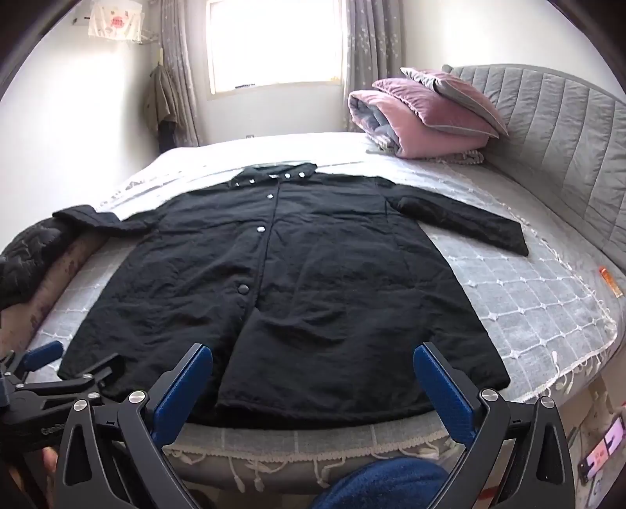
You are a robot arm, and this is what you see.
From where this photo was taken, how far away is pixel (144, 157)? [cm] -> About 170.1 cm.
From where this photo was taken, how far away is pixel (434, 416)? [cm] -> About 18.7 cm.
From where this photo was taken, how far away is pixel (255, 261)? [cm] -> About 35.1 cm.
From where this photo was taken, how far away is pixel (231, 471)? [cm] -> About 15.4 cm.
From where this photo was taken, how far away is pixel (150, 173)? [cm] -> About 94.5 cm.
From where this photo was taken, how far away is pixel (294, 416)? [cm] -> About 18.1 cm.
